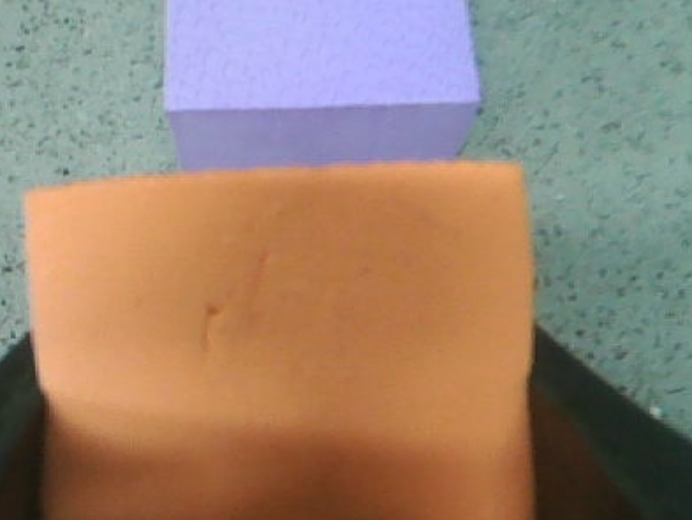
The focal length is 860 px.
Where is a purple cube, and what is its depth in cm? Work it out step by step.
Location: (321, 30)
Edge pixels: (167, 17), (467, 11)
Span in pixels = sqrt((467 - 167)^2 + (17 - 11)^2) = 300 px
True span: about 5.9 cm
Distance = focal length * true span / span in pixels = 860 * 5.9 / 300 = 16.9 cm
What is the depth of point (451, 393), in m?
0.094
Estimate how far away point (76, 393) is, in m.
0.092
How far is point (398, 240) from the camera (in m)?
0.095
